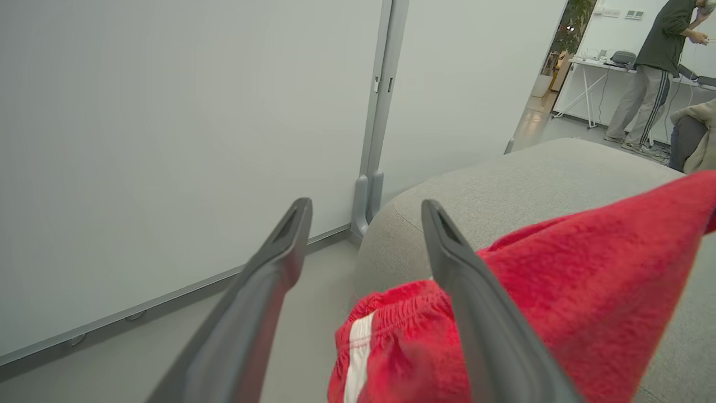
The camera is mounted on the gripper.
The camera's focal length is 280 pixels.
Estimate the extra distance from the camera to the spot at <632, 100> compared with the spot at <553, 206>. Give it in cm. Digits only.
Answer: 179
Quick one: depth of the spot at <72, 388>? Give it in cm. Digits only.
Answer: 43
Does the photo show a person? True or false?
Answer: true
